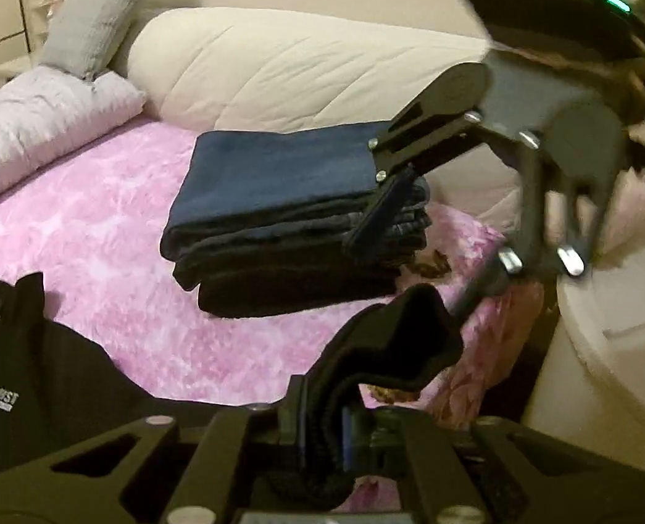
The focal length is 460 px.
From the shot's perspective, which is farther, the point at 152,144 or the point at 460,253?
the point at 152,144

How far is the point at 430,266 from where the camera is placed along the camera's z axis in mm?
631

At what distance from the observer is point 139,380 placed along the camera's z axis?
51.0 cm

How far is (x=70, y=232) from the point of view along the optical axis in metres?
0.765

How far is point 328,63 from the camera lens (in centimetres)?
80.5

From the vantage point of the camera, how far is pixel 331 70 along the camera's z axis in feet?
2.625

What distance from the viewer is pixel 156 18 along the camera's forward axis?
1.074 m

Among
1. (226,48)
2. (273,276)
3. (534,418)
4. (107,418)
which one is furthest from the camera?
(226,48)

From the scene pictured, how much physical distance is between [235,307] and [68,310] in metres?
0.265

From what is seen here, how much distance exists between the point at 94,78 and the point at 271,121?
0.545 m

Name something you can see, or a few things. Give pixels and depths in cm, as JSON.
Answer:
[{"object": "pink bed", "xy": [90, 228], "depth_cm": 77.2}]

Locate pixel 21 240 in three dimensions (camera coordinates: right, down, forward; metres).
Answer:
(-0.573, -0.046, 0.753)

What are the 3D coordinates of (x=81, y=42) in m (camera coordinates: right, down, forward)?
(-0.636, -0.585, 1.011)

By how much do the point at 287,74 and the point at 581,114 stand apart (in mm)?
762

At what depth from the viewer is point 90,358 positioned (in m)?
0.511

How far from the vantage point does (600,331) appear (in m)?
0.524

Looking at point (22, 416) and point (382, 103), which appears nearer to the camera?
point (22, 416)

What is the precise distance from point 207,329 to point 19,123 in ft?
2.565
